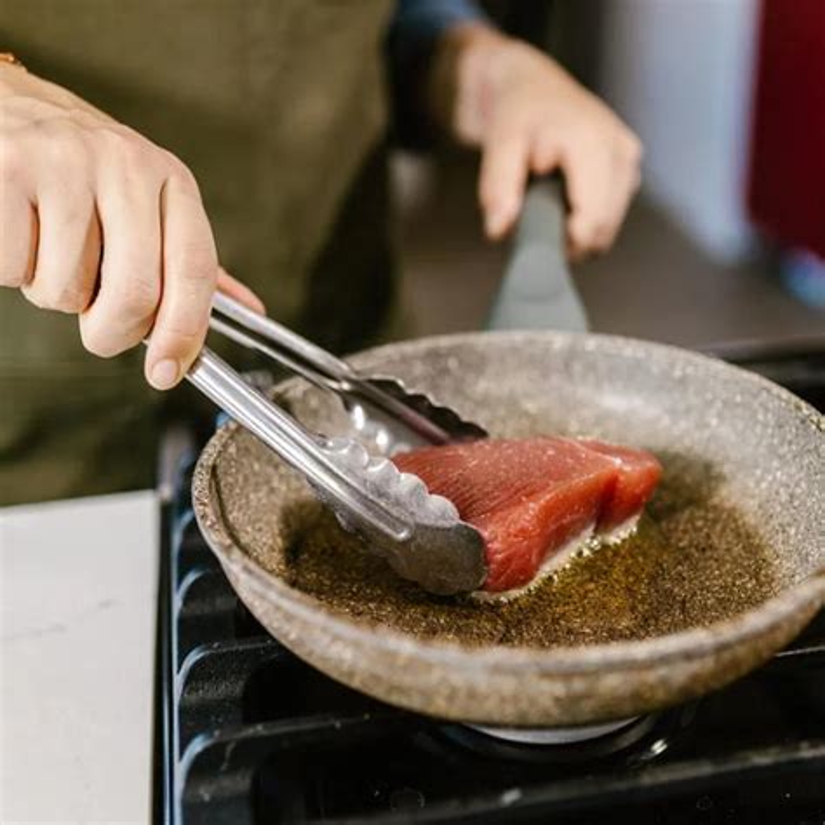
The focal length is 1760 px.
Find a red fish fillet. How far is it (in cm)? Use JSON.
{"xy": [536, 496], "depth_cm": 72.6}
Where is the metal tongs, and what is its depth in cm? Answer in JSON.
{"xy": [347, 460], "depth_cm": 69.3}
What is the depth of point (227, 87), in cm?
102.1
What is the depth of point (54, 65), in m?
0.977
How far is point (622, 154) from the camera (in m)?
1.005
